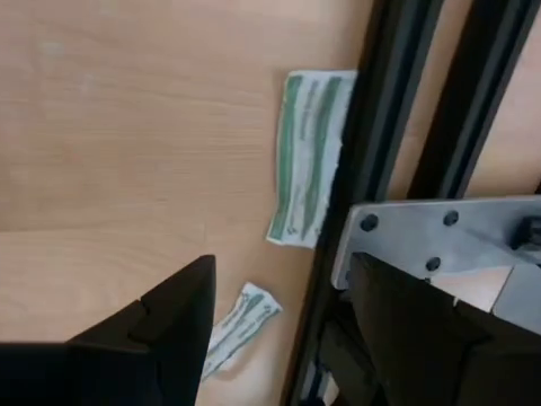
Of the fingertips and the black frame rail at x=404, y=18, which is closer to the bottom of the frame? the fingertips
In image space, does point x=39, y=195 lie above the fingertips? yes
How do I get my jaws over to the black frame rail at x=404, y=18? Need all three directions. 5.5cm to the right, 7.5cm up, 7.2cm forward
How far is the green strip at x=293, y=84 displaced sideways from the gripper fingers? 1.0cm to the right
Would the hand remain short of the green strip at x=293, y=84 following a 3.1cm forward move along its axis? yes
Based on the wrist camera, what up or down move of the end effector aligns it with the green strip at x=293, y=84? 4.9cm up
